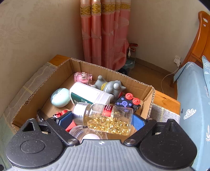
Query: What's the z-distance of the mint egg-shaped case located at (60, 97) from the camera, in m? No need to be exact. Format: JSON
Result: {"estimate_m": 0.23}
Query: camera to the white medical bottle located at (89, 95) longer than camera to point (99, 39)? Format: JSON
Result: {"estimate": false}
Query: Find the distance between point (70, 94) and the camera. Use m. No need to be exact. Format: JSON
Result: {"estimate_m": 0.20}
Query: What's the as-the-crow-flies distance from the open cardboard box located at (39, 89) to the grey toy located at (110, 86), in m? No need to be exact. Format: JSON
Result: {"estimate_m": 0.18}
